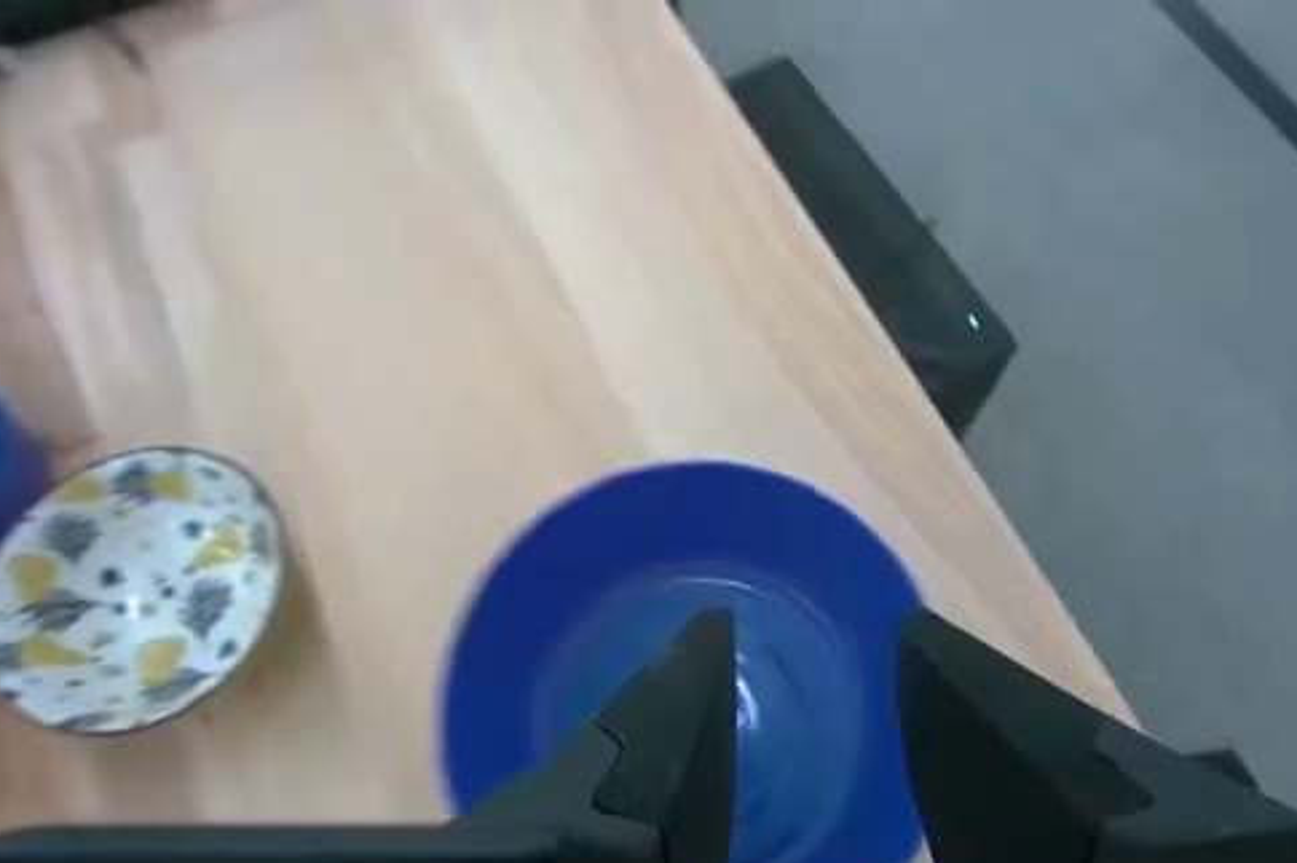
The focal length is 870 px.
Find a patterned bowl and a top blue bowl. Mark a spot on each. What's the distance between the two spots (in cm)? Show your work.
Patterned bowl: at (129, 588), depth ~ 39.1 cm
Top blue bowl: at (684, 537), depth ~ 22.4 cm
Offset across the image ~ 26.3 cm
Depth offset = 39.1 - 22.4 = 16.7 cm
Distance = sqrt(offset across the image**2 + depth offset**2) = sqrt(26.3**2 + 16.7**2) = 31.2 cm
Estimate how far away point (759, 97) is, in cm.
100.0
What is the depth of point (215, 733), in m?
0.382
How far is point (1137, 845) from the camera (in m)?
0.055
